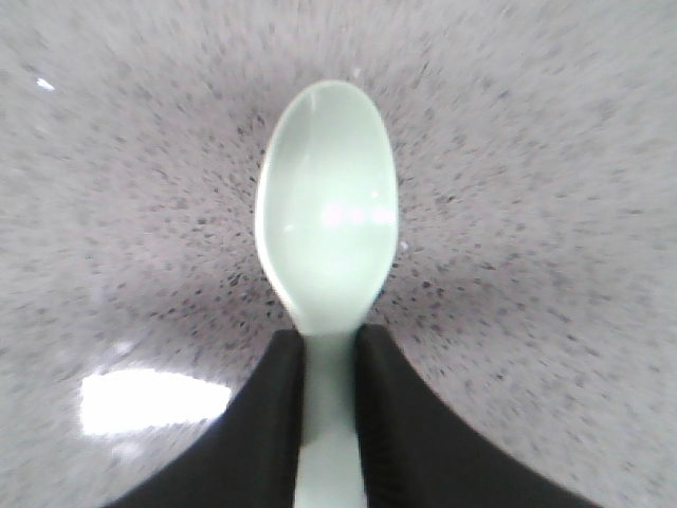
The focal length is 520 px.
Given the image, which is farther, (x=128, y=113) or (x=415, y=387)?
(x=128, y=113)

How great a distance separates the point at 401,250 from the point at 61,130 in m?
0.136

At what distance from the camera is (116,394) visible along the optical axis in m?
0.193

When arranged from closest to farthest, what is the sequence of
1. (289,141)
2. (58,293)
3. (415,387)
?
(415,387), (289,141), (58,293)

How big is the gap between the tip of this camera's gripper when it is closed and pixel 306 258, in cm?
2.4

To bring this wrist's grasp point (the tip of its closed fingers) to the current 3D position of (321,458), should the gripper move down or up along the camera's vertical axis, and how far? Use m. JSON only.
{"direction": "down", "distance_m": 0.023}

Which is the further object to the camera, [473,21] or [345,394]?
[473,21]

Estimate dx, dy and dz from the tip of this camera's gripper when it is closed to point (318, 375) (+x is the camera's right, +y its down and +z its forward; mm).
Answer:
(-2, 4, 2)

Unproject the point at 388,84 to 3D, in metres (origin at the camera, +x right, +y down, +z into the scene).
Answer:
(0.024, -0.058, 0.208)

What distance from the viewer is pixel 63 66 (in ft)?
0.643

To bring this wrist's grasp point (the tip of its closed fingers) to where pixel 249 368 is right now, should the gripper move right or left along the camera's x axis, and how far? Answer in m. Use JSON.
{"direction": "left", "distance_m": 0.030}

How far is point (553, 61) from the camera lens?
21.5 centimetres

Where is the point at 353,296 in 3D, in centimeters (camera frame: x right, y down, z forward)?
(0.6, 1.6, 12.5)

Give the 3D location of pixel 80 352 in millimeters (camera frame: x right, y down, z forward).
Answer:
(-90, 45, 193)

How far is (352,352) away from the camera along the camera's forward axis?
126 millimetres

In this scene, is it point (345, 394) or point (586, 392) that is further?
point (586, 392)

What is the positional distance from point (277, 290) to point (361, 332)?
0.076ft

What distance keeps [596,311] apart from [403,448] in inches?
6.75

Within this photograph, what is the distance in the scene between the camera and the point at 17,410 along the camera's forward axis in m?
0.190

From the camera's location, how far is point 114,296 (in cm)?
19.5

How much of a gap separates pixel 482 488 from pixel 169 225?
16.0 cm

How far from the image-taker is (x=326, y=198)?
0.398 feet

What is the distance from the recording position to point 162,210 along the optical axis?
0.648ft

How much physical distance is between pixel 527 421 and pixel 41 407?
0.183 m

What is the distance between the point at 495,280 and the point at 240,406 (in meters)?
0.149

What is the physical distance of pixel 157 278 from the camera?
19.6cm

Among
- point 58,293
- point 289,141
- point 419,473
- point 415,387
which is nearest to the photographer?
point 419,473
